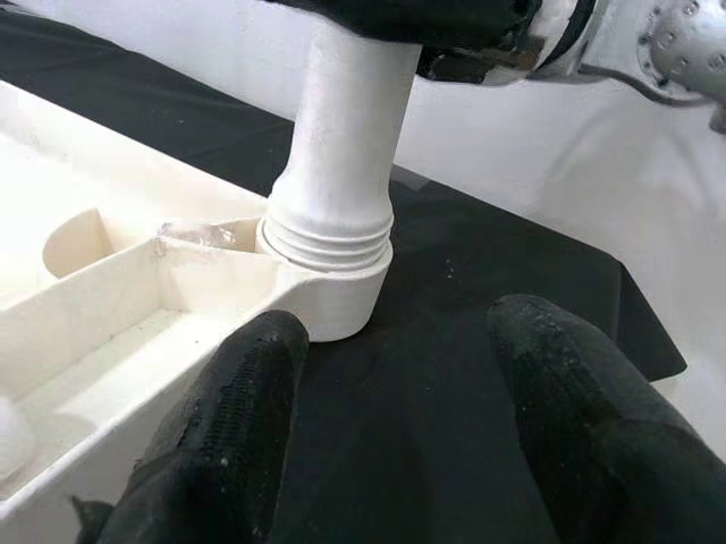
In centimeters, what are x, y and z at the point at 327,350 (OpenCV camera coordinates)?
(-2.1, 3.9, 22.7)

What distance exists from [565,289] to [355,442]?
0.675 feet

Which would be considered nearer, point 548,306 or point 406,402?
point 548,306

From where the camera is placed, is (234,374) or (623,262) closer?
(234,374)

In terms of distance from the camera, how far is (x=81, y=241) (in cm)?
20.2

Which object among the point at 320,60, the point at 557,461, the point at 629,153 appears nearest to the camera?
the point at 557,461

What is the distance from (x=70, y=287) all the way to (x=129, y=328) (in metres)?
0.039

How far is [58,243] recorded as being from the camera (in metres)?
0.193

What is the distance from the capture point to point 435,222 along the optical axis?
35.9 cm

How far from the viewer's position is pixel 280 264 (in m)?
0.196

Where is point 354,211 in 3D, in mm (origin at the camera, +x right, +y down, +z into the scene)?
(-6, -25, 192)

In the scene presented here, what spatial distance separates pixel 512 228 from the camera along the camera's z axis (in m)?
0.377

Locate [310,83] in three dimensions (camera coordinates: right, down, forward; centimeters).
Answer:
(-2.2, -7.1, 17.3)

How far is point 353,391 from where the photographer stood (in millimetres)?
209

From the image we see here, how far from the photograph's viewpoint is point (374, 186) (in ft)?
0.634

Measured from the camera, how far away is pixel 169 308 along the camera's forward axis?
0.703 feet

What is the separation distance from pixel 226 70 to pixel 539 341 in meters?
0.507

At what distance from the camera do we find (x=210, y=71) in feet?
1.650

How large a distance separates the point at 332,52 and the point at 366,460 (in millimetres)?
154

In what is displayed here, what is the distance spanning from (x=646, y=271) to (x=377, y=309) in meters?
0.263

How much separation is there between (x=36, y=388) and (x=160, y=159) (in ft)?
0.416

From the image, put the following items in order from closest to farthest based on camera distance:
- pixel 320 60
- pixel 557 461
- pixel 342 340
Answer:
pixel 557 461 < pixel 320 60 < pixel 342 340

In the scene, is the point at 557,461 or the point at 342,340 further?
the point at 342,340
